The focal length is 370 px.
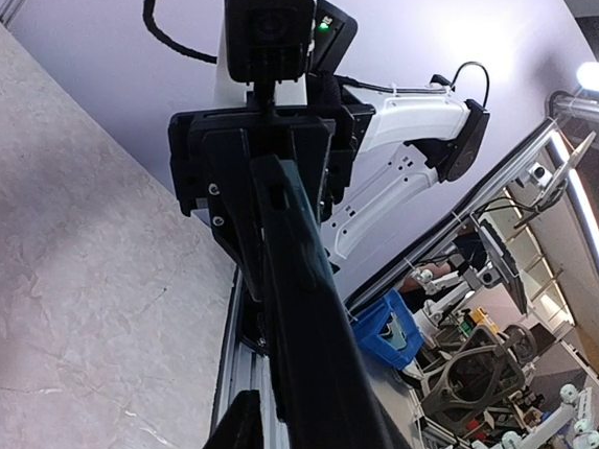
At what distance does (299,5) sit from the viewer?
123 millimetres

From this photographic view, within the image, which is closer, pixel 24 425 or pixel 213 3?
pixel 24 425

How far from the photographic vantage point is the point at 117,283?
0.365 meters

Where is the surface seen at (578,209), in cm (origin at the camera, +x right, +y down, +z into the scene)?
(325.9, -16.9, 346.1)

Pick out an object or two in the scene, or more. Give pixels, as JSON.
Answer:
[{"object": "case", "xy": [309, 315]}]

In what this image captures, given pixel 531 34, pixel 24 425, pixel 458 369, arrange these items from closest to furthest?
pixel 24 425
pixel 531 34
pixel 458 369

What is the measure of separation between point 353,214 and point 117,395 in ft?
1.290

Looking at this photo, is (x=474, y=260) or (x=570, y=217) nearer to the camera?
(x=474, y=260)

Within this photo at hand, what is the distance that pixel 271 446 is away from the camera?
1.158 ft

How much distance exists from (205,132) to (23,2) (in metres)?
0.772

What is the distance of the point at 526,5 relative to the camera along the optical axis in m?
0.598

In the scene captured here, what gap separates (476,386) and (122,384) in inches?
88.13

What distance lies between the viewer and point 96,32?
57.7cm

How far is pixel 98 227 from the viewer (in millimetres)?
400

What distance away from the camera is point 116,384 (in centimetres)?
27.0

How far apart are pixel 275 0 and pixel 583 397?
3.439ft

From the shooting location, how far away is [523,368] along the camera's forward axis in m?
1.830

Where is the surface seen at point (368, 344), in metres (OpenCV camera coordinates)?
(0.151, 0.263, 0.775)
